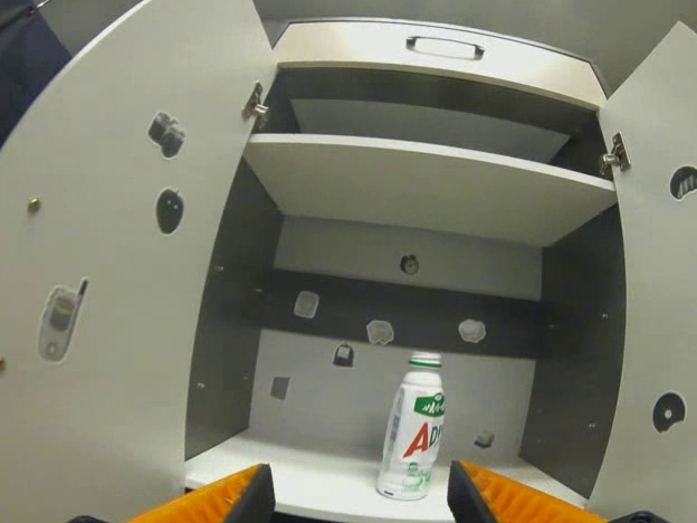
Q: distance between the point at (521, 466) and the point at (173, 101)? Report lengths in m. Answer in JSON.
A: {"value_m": 0.702}
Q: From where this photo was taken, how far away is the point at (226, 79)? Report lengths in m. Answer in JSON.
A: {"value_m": 0.311}
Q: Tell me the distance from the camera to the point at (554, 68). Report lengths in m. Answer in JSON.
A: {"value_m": 0.398}
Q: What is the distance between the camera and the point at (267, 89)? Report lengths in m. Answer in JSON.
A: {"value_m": 0.421}
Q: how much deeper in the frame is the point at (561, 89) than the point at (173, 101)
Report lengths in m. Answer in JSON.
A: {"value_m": 0.147}
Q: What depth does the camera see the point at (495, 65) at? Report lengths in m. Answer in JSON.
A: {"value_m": 0.407}
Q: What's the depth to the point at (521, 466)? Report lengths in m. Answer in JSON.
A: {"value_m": 0.440}
